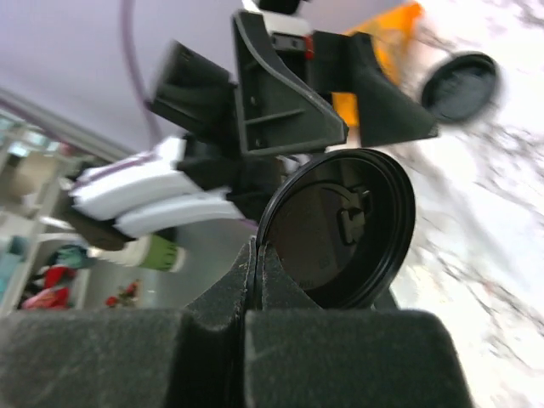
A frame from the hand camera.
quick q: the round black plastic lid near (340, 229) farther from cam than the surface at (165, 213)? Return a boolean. False
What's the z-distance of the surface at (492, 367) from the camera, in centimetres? 29.8 centimetres.
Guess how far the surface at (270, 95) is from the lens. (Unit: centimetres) 22.5 centimetres.
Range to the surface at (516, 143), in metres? 0.355 metres.
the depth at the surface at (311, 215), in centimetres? 16.6 centimetres.
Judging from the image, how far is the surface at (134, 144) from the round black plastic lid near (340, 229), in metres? 0.629 metres.
